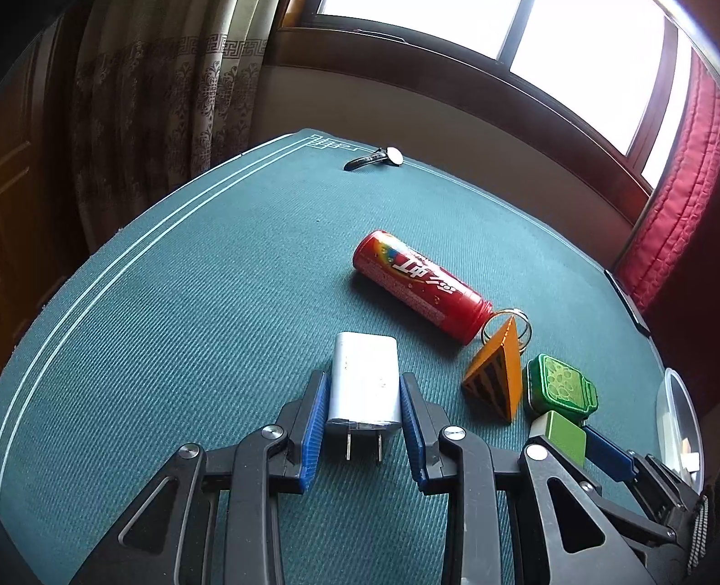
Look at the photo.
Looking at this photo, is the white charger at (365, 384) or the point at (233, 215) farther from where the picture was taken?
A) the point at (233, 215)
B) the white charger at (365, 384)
A) the point at (233, 215)
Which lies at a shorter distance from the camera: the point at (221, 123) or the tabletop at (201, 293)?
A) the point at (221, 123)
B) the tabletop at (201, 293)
B) the tabletop at (201, 293)
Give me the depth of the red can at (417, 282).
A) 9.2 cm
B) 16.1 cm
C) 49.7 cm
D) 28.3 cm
B) 16.1 cm
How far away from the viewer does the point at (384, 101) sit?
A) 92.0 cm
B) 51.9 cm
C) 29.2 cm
B) 51.9 cm
